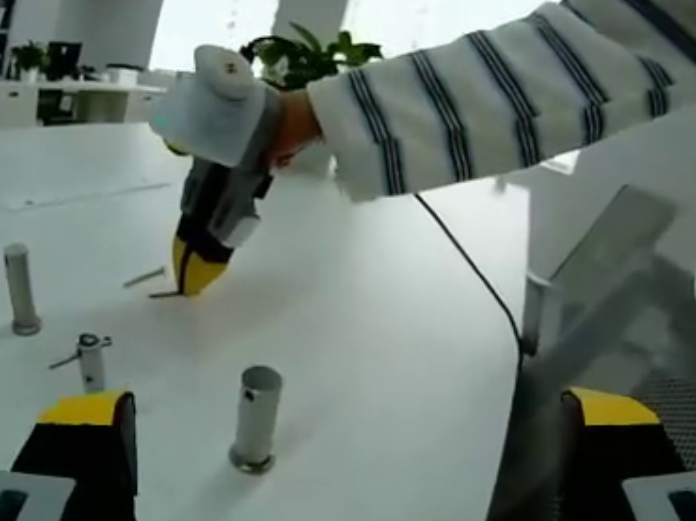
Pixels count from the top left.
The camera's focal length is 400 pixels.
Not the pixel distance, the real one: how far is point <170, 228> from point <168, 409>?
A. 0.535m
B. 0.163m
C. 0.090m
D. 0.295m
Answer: D
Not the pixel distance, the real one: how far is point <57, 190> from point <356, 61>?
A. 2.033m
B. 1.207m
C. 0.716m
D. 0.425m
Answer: C
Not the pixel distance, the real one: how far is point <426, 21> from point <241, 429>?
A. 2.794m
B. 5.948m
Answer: A
